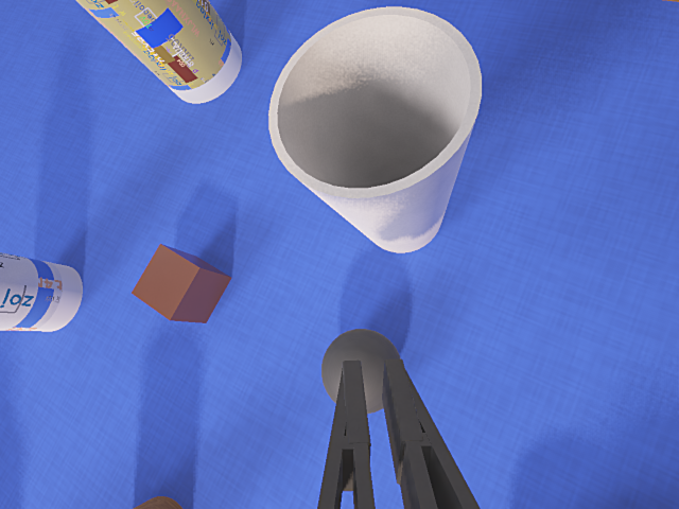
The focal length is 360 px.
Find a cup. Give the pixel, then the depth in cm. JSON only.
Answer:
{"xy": [380, 120], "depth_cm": 16.1}

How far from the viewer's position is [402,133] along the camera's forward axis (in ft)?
0.550

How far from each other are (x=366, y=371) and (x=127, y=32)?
0.761ft

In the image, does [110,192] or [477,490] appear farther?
[110,192]

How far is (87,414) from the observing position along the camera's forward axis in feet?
0.770

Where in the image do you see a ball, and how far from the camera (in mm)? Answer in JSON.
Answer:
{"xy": [369, 356], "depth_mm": 159}

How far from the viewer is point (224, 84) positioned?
0.263 m

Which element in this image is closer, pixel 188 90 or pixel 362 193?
pixel 362 193

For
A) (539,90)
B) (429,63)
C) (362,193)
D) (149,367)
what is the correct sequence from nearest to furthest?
(362,193) → (429,63) → (539,90) → (149,367)

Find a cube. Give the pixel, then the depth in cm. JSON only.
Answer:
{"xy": [180, 285], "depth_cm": 19.9}

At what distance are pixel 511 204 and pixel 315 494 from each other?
18.6cm

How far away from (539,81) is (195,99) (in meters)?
0.231

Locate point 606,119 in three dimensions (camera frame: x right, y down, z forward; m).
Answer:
(0.143, -0.072, 0.191)

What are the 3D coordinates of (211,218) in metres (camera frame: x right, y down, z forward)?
(-0.087, -0.024, 0.244)

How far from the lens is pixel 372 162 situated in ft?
0.615

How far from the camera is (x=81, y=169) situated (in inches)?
11.37

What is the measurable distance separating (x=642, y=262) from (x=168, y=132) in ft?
1.017

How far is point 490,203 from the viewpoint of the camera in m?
0.197

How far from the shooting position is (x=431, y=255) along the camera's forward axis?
0.199 metres

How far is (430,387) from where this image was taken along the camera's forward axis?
0.604ft
